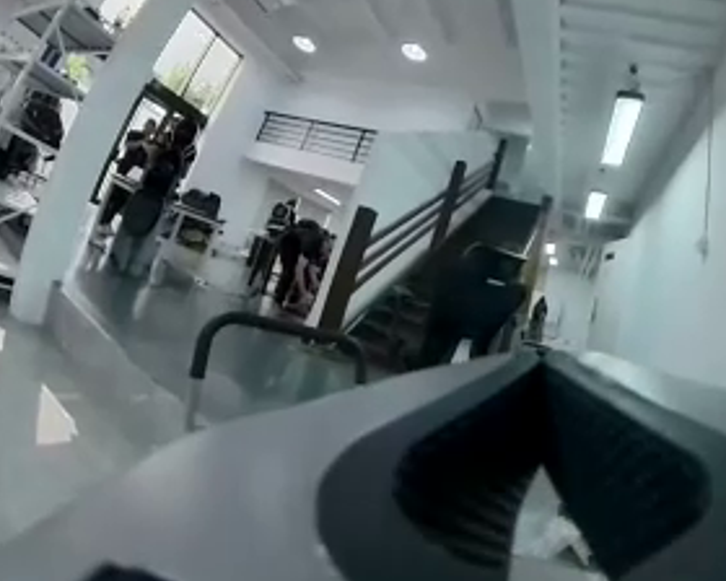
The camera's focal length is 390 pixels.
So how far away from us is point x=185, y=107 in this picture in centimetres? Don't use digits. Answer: Six hundred fifty-two centimetres.
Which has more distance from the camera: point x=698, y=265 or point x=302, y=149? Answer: Point x=302, y=149.
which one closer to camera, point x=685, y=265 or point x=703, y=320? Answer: Point x=703, y=320.
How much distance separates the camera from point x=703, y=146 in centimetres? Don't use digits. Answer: One hundred sixty-six centimetres.
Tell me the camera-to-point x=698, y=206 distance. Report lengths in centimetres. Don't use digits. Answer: One hundred seventy centimetres.
